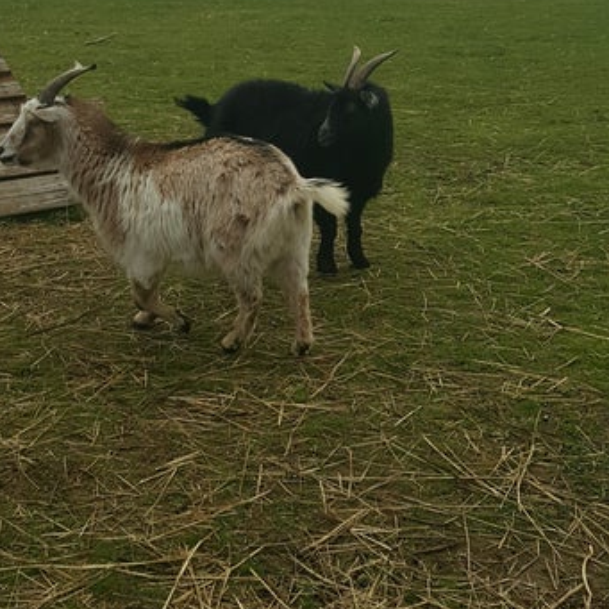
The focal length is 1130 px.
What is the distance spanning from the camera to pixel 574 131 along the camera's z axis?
9.54 meters

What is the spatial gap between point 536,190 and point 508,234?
1070 millimetres

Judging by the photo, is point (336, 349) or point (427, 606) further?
point (336, 349)

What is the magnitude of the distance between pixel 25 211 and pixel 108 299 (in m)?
1.61

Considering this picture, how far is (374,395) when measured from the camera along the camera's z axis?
15.7 feet

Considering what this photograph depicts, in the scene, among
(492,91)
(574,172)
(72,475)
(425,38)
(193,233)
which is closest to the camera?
(72,475)

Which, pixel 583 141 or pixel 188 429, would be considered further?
pixel 583 141

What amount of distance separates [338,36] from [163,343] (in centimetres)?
1077

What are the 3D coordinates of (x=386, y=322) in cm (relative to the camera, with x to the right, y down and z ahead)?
(40, 9, 555)

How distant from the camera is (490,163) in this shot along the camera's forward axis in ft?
27.9

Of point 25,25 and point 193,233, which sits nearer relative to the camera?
point 193,233

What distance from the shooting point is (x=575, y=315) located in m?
5.58

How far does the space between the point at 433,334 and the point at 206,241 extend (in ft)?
3.99

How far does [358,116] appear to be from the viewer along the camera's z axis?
19.4 feet

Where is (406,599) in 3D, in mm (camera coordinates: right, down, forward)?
(307, 887, 3499)

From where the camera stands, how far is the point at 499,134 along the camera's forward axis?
371 inches

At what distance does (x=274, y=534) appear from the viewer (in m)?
3.80

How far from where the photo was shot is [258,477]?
4.15m

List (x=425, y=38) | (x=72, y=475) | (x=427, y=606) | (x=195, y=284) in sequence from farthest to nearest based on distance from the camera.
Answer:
(x=425, y=38) → (x=195, y=284) → (x=72, y=475) → (x=427, y=606)

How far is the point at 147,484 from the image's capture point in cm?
410

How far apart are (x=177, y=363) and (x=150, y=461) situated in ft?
3.02

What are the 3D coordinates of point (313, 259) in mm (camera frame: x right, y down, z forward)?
(51, -258, 6490)

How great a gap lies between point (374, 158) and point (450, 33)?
34.1 feet
